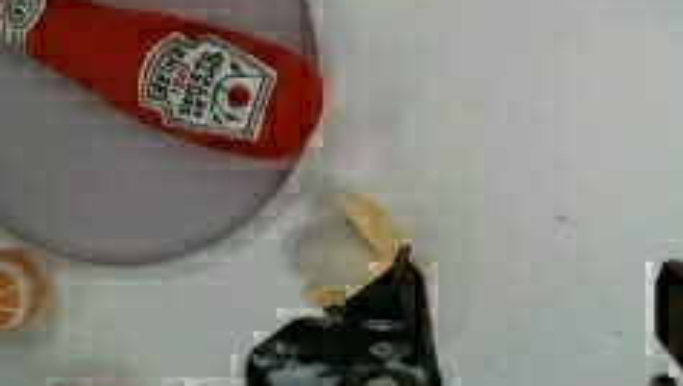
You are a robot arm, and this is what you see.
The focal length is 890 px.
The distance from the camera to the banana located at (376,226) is 566 millimeters.
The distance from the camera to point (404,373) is 114 millimeters.
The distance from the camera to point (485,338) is 577 millimeters.
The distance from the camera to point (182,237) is 576 millimeters.
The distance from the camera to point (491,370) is 578 millimeters.
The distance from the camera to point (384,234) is 567 millimeters.
